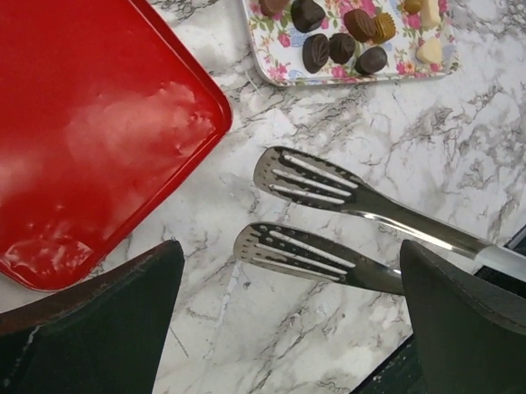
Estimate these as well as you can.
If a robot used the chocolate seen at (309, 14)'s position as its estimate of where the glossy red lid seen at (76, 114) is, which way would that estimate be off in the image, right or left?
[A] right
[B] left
A
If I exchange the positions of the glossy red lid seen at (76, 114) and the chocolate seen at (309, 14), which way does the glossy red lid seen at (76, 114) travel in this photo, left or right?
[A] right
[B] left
A
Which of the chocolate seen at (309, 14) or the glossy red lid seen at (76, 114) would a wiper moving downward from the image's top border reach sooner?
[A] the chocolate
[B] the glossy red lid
A
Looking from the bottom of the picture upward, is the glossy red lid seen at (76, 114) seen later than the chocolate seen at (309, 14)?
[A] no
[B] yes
A
